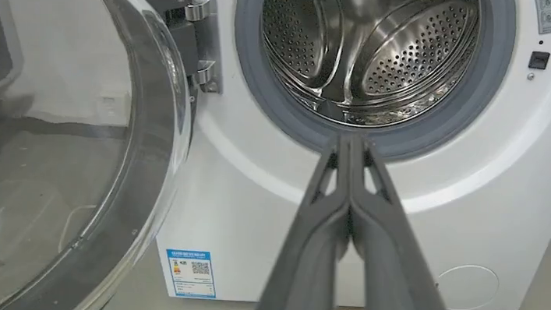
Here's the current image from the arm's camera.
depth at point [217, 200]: 57 centimetres
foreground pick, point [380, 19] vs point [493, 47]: Point [493, 47]
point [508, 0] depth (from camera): 37 centimetres
